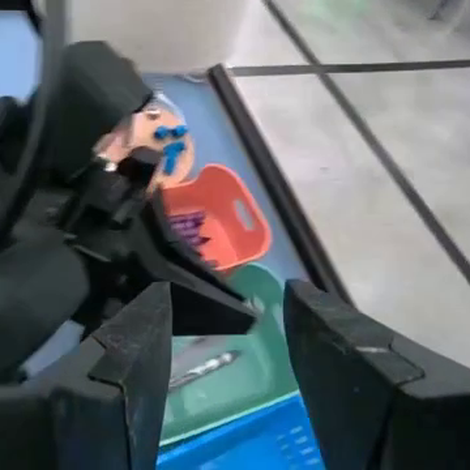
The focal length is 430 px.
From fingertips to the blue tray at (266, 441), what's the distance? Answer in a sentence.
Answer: The blue tray at (266, 441) lies roughly 256 millimetres from the fingertips.
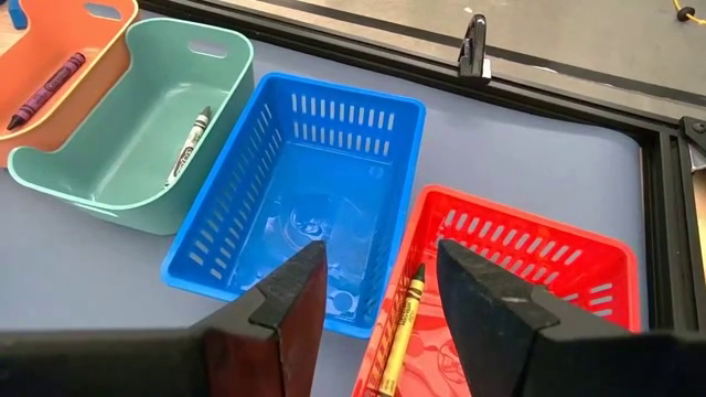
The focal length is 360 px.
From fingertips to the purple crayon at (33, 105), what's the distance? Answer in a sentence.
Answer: The purple crayon at (33, 105) lies roughly 331 millimetres from the fingertips.
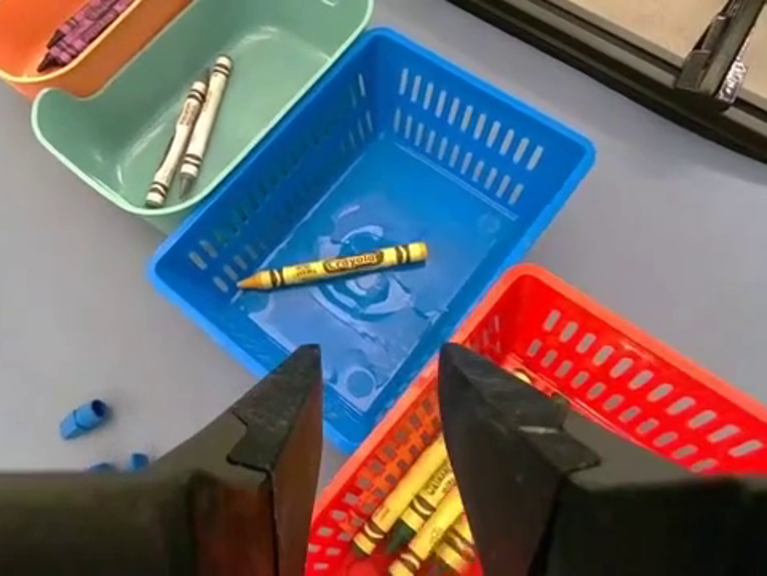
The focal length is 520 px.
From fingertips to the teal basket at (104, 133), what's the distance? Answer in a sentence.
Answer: The teal basket at (104, 133) lies roughly 231 millimetres from the fingertips.
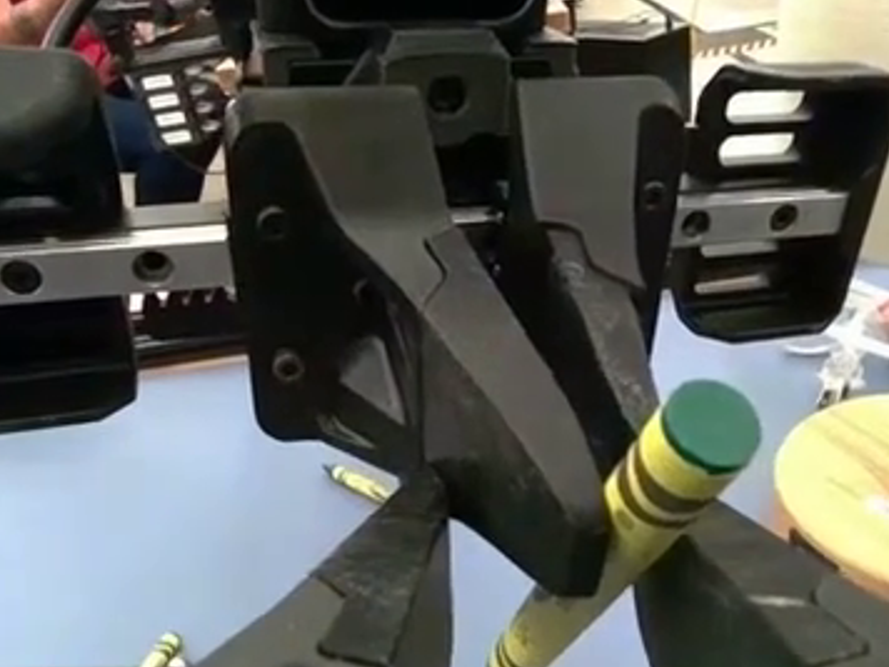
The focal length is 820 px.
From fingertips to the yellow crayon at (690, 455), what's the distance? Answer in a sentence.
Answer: The yellow crayon at (690, 455) lies roughly 42 millimetres from the fingertips.
